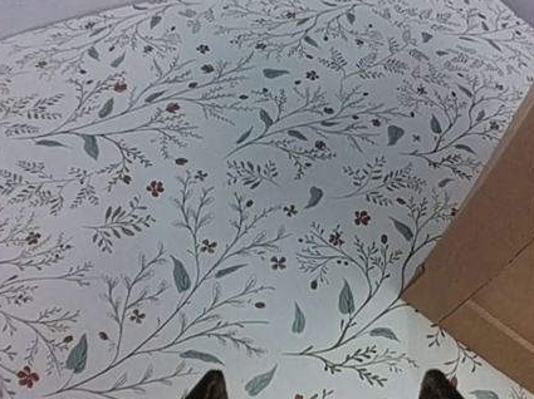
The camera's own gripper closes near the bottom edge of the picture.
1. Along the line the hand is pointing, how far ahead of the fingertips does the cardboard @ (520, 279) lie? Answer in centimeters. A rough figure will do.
25 centimetres
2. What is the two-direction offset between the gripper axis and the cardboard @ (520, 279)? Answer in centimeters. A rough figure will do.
20 centimetres right, 18 centimetres down
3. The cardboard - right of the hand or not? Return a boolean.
True
